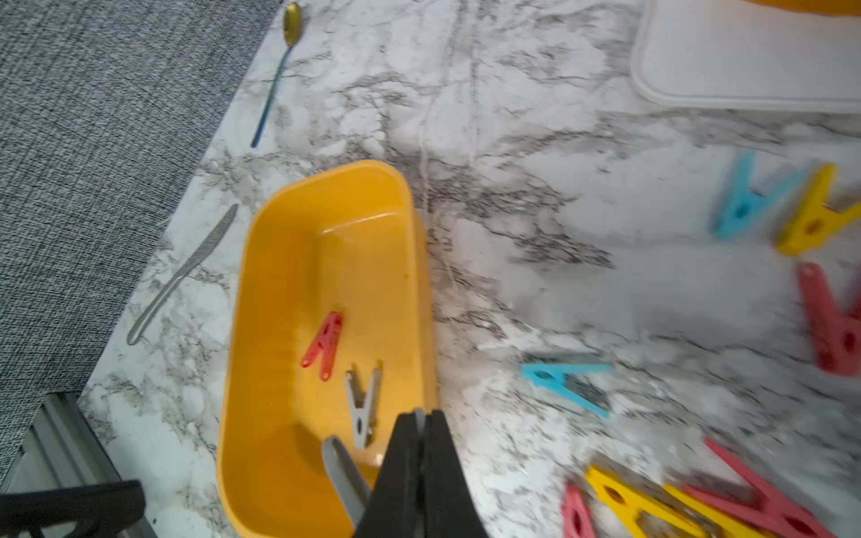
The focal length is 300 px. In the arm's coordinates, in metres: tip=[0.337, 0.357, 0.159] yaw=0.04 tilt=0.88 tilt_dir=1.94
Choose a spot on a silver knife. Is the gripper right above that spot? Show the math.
Silver knife: at (219, 230)
Spot straight below the gripper: (493, 404)
Error right in the image ~ -0.338 m
Error up in the image ~ 0.185 m
Image right, in the arm's axes = (cos(yaw), sin(yaw)) = (cos(0.04), sin(0.04)) = (0.999, 0.040)
Image up, in the arm's axes = (-sin(yaw), cos(yaw)) = (-0.040, 0.999)
Move = error right * image right + error up * image up = -0.338 * (0.999, 0.040) + 0.185 * (-0.040, 0.999) = (-0.345, 0.171) m
New position = tip + move = (0.337, 0.357) + (-0.345, 0.171) = (-0.008, 0.528) m
Length of the move = sqrt((-0.345)**2 + 0.171**2) = 0.385 m
Lined up (within 0.02 m)? 0.385 >= 0.02, so no
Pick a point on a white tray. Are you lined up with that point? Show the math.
White tray: at (719, 53)
Spot straight below the gripper: (493, 404)
Error right in the image ~ 0.184 m
Error up in the image ~ 0.228 m
Image right, in the arm's axes = (cos(yaw), sin(yaw)) = (cos(0.04), sin(0.04)) = (0.999, 0.040)
Image up, in the arm's axes = (-sin(yaw), cos(yaw)) = (-0.040, 0.999)
Move = error right * image right + error up * image up = 0.184 * (0.999, 0.040) + 0.228 * (-0.040, 0.999) = (0.175, 0.235) m
New position = tip + move = (0.337, 0.357) + (0.175, 0.235) = (0.512, 0.592) m
Length of the move = sqrt(0.175**2 + 0.235**2) = 0.293 m
Lined up (within 0.02 m)? 0.293 >= 0.02, so no
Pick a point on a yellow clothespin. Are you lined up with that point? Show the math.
Yellow clothespin: at (626, 501)
Spot straight below the gripper: (493, 404)
Error right in the image ~ 0.072 m
Error up in the image ~ -0.045 m
Image right, in the arm's axes = (cos(yaw), sin(yaw)) = (cos(0.04), sin(0.04)) = (0.999, 0.040)
Image up, in the arm's axes = (-sin(yaw), cos(yaw)) = (-0.040, 0.999)
Move = error right * image right + error up * image up = 0.072 * (0.999, 0.040) + (-0.045) * (-0.040, 0.999) = (0.074, -0.042) m
New position = tip + move = (0.337, 0.357) + (0.074, -0.042) = (0.411, 0.315) m
Length of the move = sqrt(0.074**2 + (-0.042)**2) = 0.085 m
Lined up (within 0.02 m)? 0.085 >= 0.02, so no
